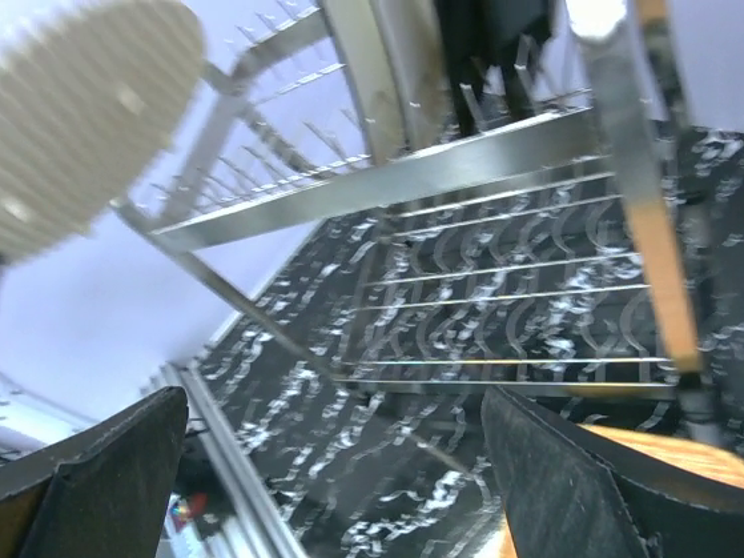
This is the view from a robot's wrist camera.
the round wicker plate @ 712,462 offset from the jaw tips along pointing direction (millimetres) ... 100
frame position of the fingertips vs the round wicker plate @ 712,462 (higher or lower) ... higher
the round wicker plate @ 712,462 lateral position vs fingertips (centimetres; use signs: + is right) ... 30.2
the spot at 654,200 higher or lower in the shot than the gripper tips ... higher
